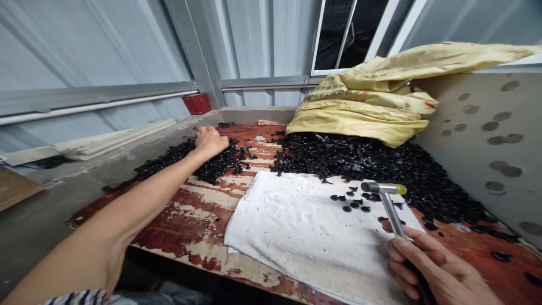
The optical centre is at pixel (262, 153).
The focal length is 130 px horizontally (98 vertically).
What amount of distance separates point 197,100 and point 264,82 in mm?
417

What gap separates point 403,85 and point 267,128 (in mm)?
568

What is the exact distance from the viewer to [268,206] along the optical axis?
11.85 inches

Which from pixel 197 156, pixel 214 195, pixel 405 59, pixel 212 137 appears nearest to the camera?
pixel 197 156

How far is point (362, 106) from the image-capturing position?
43.1cm

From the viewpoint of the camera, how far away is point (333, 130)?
44.4cm

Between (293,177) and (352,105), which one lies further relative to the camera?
(352,105)

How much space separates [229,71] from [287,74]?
0.350 metres

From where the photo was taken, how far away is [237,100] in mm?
922

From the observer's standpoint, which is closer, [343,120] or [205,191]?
[205,191]

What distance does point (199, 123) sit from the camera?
2.292 ft

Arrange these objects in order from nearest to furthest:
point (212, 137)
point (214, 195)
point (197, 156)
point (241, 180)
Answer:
point (197, 156) < point (212, 137) < point (214, 195) < point (241, 180)

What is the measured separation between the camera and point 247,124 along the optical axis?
0.867 meters

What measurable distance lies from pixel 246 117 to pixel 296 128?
16.81 inches

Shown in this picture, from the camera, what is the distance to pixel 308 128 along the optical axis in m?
0.513

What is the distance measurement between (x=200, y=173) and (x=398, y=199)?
50.6 centimetres

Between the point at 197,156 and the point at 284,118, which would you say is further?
the point at 284,118

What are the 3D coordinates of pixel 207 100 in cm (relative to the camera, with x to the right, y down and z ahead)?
(-33.7, -43.5, 81.3)

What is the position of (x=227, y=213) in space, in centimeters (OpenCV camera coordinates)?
(-8.0, 18.8, 31.0)

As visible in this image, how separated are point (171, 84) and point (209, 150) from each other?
0.669 metres

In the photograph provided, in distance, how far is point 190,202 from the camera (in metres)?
0.345

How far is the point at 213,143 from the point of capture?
0.308 m

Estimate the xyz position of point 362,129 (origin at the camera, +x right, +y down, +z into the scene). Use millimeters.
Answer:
(308, -100, 403)
